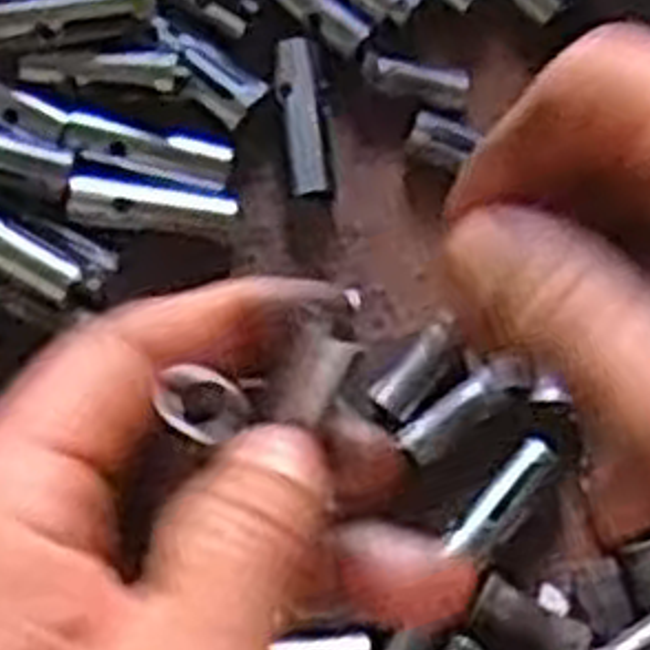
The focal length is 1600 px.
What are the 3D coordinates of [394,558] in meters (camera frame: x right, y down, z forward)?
(0.012, 0.039, 0.271)

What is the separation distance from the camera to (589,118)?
254 mm

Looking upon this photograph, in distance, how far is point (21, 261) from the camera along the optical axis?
0.333m

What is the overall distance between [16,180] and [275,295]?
0.098m

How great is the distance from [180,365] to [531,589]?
13.0 cm

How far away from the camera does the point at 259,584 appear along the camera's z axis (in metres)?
0.231

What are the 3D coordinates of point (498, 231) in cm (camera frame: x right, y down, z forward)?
(2.9, -1.6, 27.0)

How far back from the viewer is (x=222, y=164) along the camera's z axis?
35.2cm

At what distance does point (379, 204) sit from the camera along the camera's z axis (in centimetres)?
36.0

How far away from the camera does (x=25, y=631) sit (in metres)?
0.221

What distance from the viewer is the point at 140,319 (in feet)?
0.837

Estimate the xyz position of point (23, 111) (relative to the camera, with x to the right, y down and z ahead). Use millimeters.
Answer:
(-66, -47, 349)

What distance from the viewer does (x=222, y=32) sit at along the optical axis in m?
0.359

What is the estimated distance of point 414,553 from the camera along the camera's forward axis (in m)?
0.271
